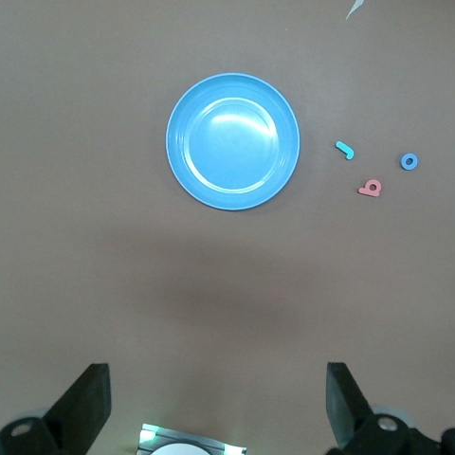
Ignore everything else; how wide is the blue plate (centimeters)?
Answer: 19.7cm
